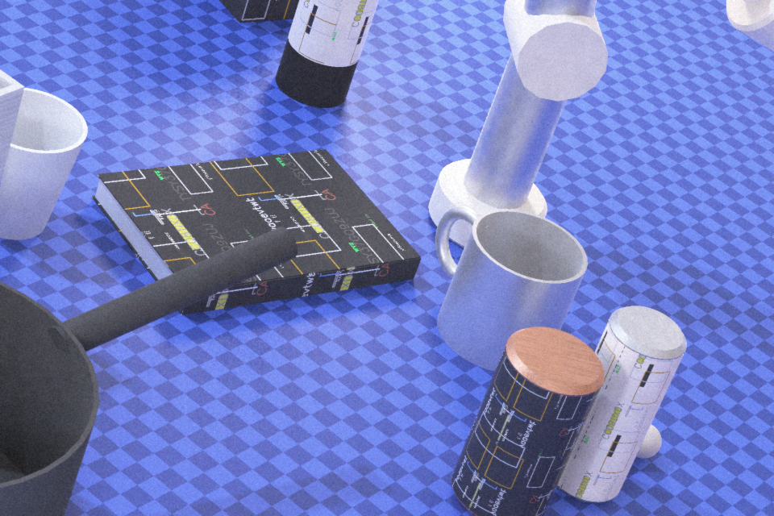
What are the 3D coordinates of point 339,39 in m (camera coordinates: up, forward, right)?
(0.172, 1.808, -0.038)

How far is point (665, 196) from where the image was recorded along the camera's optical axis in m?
1.894

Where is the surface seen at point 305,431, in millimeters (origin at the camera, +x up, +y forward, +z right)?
(-114, 1506, -54)

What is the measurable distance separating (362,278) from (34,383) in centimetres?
35.4

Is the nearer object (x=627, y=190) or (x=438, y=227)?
(x=438, y=227)

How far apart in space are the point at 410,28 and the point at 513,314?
47.4cm

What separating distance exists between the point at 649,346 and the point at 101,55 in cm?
57.0

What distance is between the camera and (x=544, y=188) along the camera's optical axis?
1847 millimetres

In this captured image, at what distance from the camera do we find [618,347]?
4.809 ft

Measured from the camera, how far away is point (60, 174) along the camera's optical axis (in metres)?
1.555

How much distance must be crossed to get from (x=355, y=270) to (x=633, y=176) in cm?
35.5

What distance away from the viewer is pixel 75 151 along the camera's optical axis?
1549mm

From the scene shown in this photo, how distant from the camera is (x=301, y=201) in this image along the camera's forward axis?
1.689 meters

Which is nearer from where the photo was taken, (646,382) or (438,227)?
(646,382)

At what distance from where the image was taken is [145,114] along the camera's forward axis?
1761mm

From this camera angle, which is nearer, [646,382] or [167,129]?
[646,382]

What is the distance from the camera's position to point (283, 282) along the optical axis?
1.606 meters

